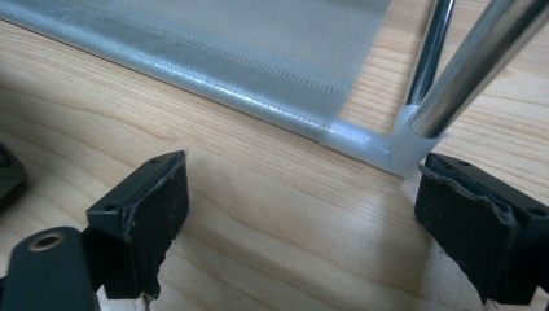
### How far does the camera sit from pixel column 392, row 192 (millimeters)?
120

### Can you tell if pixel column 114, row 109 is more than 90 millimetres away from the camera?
Yes

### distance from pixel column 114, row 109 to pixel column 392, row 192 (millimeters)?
140

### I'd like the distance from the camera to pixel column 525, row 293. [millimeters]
63

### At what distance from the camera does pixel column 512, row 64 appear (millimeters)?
140

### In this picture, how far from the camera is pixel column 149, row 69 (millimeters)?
146

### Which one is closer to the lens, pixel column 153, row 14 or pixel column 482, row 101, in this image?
pixel column 482, row 101

